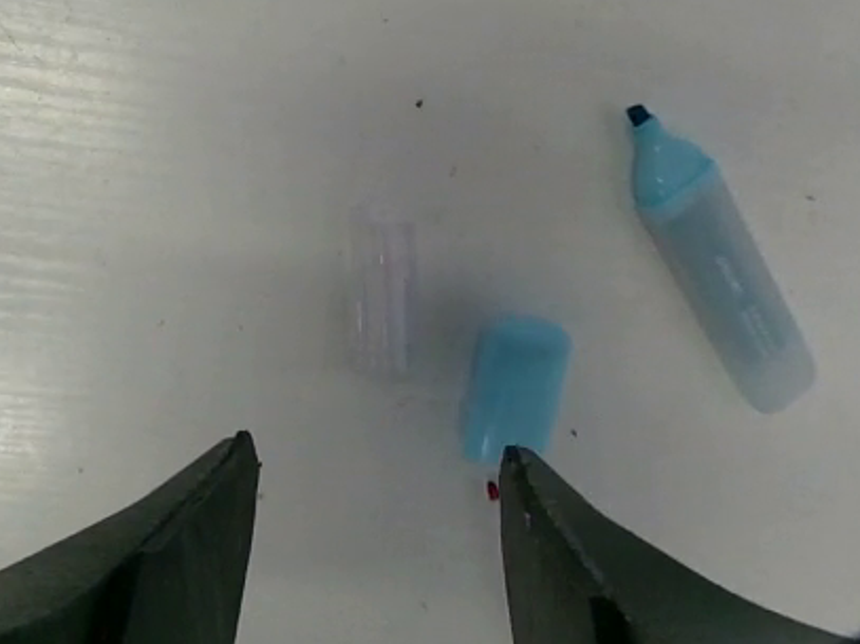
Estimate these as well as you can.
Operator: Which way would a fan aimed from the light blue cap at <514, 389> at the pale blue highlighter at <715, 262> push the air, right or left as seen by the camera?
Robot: right
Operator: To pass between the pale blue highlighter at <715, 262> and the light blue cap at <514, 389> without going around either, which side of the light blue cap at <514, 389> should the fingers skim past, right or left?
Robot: right
